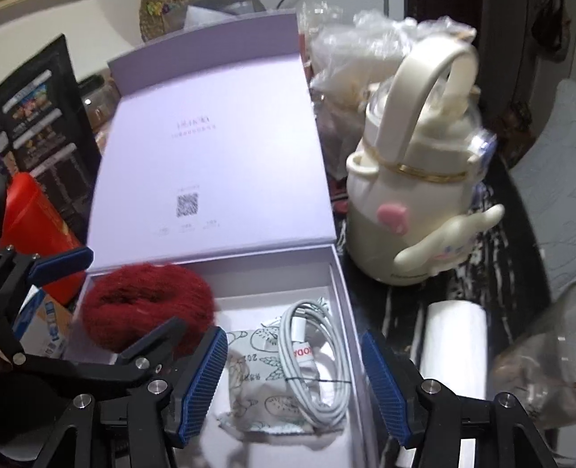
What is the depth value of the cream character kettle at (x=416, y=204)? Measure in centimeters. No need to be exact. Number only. 15
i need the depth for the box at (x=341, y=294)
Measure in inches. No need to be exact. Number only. 7
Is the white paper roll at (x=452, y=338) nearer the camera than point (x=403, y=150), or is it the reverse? point (x=403, y=150)
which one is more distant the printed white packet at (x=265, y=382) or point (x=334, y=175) point (x=334, y=175)
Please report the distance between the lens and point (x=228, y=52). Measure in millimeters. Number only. 254
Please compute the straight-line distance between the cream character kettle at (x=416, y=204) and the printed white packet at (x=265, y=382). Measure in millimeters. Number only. 139
